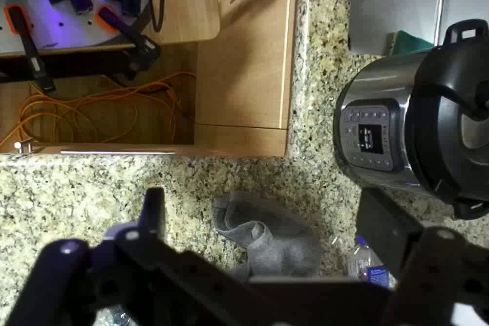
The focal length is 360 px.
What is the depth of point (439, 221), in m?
0.785
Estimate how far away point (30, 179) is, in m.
0.527
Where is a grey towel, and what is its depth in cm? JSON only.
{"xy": [265, 228], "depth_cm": 55.1}
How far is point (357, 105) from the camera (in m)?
0.587
